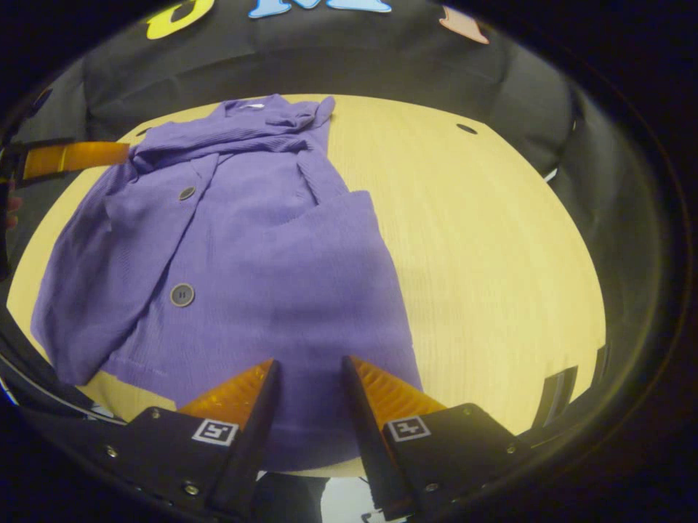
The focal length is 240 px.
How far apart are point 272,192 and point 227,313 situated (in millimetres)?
135

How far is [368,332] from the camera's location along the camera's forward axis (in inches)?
5.67

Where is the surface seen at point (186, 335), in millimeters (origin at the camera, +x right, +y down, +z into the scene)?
(-112, 60, 127)

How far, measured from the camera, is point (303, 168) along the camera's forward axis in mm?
217

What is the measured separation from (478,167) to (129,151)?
529mm

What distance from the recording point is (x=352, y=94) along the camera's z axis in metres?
0.481

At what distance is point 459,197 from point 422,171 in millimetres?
63

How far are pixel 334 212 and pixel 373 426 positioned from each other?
0.555 feet

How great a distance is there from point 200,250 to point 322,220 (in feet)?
0.352

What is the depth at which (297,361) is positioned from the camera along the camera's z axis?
0.432 ft

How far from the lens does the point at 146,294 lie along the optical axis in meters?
0.134

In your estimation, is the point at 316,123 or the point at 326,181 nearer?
the point at 326,181

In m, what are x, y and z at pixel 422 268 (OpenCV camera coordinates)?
(0.060, 0.006, 0.186)

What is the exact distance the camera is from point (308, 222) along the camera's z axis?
0.185 metres

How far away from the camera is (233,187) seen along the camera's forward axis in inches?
8.27

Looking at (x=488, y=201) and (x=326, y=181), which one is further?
(x=488, y=201)

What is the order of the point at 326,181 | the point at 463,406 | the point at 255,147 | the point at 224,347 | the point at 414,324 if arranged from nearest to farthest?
the point at 463,406 < the point at 224,347 < the point at 414,324 < the point at 326,181 < the point at 255,147

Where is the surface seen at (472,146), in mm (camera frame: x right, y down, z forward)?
(256, -253, 362)

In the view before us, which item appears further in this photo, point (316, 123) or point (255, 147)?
point (316, 123)

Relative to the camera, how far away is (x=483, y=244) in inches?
8.26

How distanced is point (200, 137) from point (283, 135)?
116 millimetres

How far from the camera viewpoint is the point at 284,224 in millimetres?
187

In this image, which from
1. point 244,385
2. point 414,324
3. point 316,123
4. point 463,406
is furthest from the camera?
point 316,123
